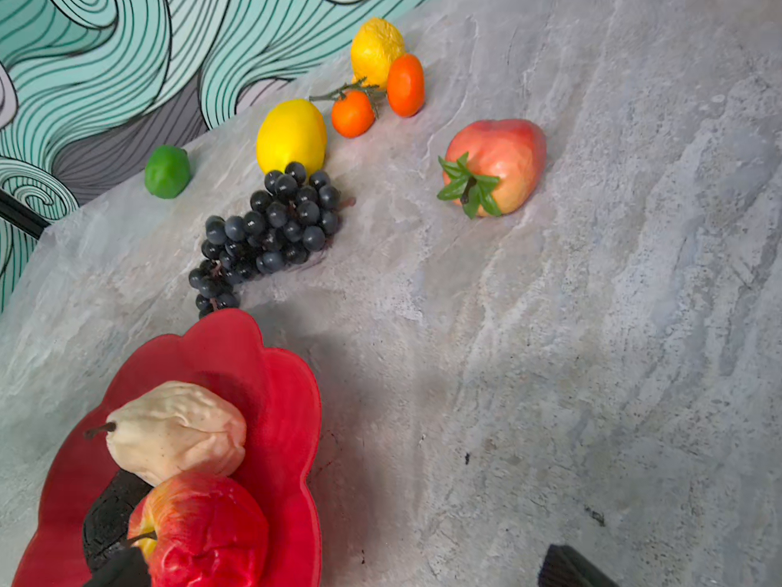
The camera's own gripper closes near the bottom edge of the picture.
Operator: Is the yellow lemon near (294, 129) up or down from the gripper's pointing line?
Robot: It's up in the gripper's frame.
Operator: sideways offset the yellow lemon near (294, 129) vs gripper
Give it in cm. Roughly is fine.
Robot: Should be 4 centimeters to the left.
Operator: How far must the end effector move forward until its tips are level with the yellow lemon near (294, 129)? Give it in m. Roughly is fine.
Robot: About 0.35 meters.
